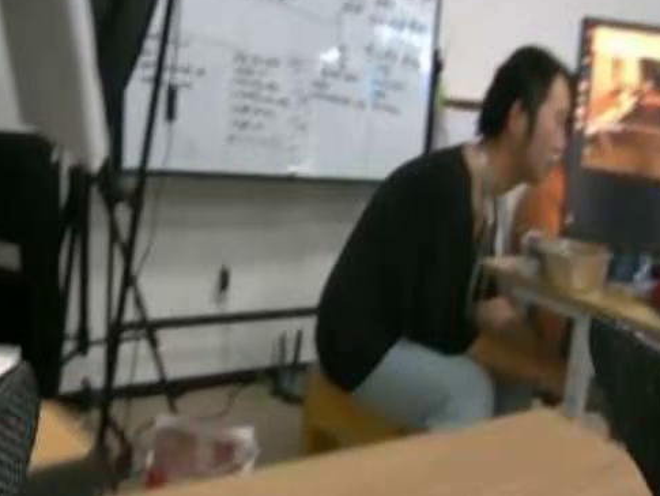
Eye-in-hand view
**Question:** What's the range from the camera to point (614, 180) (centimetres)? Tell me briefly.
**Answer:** The z-distance from the camera to point (614, 180) is 153 cm.

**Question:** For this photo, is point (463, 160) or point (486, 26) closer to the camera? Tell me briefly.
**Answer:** Of point (463, 160) and point (486, 26), the one in front from the camera's view is point (463, 160).

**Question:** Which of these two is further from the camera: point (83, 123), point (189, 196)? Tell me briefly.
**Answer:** Seen from the camera, of point (83, 123) and point (189, 196) the further one is point (189, 196).

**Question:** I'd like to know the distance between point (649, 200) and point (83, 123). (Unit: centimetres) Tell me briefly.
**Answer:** Point (83, 123) lies at a distance from point (649, 200) of about 119 cm.

